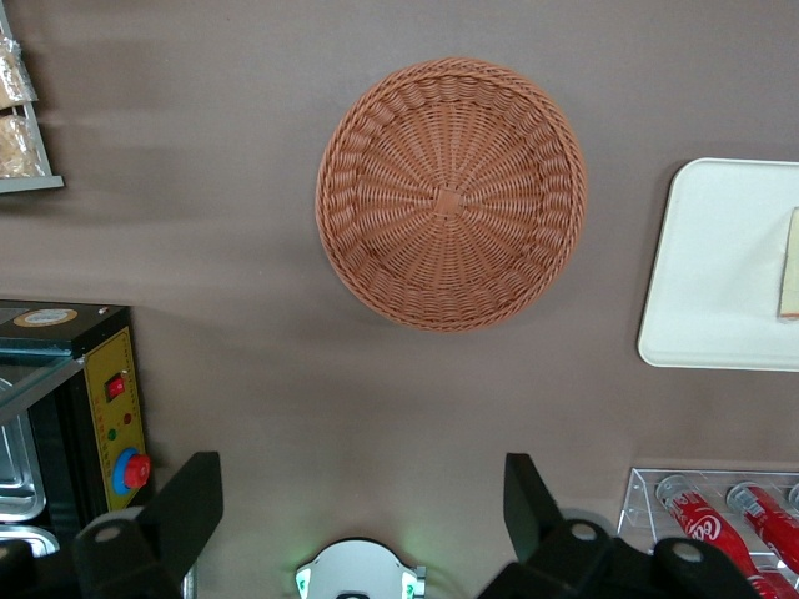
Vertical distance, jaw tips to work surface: 45cm.
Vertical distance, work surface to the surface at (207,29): 0cm.
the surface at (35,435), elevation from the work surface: 13cm.
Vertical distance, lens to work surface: 59cm.
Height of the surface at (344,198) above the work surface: 3cm.
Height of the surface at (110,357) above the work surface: 6cm.
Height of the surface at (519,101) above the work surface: 5cm.
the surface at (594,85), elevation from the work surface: 0cm.
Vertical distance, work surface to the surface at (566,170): 5cm.
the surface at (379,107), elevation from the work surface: 4cm.
